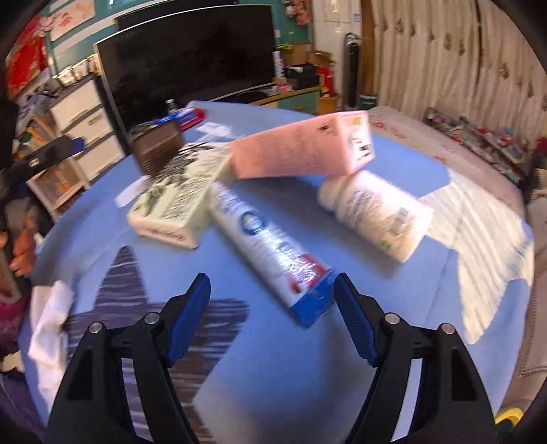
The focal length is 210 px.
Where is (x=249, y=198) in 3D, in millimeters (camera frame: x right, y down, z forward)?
(-21, -24, 201)

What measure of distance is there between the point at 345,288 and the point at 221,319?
0.084m

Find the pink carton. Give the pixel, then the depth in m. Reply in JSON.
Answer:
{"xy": [304, 150], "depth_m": 0.135}

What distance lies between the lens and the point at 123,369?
0.102 m

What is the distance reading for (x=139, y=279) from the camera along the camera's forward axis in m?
0.154

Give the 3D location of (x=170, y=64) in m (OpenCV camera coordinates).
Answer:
(-0.727, -1.146, 1.059)

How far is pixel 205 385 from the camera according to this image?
10.0cm

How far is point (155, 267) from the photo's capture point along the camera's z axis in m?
0.160

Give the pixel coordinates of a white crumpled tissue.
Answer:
(48,328)

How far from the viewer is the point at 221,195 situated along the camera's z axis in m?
0.171

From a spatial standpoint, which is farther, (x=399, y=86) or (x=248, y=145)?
(x=399, y=86)

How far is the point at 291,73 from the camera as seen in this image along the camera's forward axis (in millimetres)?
1536

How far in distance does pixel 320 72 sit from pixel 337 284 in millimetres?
2224

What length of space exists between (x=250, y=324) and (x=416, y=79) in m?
2.666

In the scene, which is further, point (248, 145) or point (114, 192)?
point (114, 192)

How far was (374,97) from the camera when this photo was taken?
193.9 cm

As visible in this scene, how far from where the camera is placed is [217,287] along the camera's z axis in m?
0.146

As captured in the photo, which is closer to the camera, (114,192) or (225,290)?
(225,290)

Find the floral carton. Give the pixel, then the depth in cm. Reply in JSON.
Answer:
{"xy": [174, 208], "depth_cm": 16.0}

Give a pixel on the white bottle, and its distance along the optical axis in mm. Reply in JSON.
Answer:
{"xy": [376, 215], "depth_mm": 130}

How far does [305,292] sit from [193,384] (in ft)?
0.317
